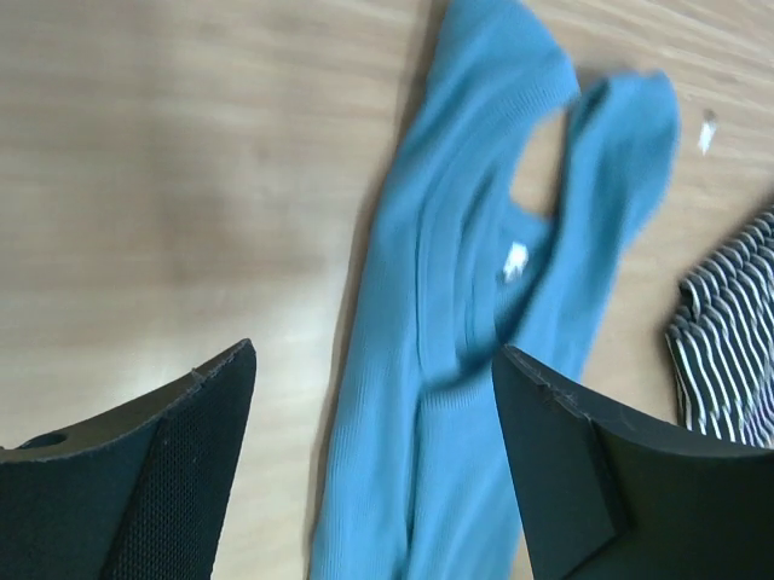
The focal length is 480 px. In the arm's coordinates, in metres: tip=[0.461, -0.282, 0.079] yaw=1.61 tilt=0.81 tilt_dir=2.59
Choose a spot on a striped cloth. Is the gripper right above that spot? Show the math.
Striped cloth: pixel (721, 326)
Where the gripper would land: (308, 309)
Error right in the picture ≈ 0.289 m
Error up in the picture ≈ -0.045 m
Picture right, in the arm's axes = (cos(yaw), sin(yaw)) = (cos(1.61), sin(1.61)) = (-0.039, 0.999)
Picture up, in the arm's axes = (-sin(yaw), cos(yaw)) = (-0.999, -0.039)
Move = error right × picture right + error up × picture up = 0.289 × (-0.039, 0.999) + (-0.045) × (-0.999, -0.039) = (0.034, 0.290) m
Target = tip + move = (0.461, -0.282) + (0.034, 0.290) = (0.495, 0.008) m
Length of the move = √(0.034² + 0.290²) = 0.292 m
Lined up (within 0.02 m)? 0.292 ≥ 0.02, so no
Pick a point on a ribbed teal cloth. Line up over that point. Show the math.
Ribbed teal cloth: pixel (420, 506)
Where the gripper would land: (308, 309)
Error right in the picture ≈ 0.047 m
Error up in the picture ≈ -0.103 m
Picture right, in the arm's axes = (cos(yaw), sin(yaw)) = (cos(1.61), sin(1.61)) = (-0.039, 0.999)
Picture up, in the arm's axes = (-sin(yaw), cos(yaw)) = (-0.999, -0.039)
Move = error right × picture right + error up × picture up = 0.047 × (-0.039, 0.999) + (-0.103) × (-0.999, -0.039) = (0.101, 0.051) m
Target = tip + move = (0.461, -0.282) + (0.101, 0.051) = (0.562, -0.231) m
Length of the move = √(0.101² + 0.051²) = 0.113 m
Lined up to begin with (within 0.02 m)? 0.113 ≥ 0.02, so no
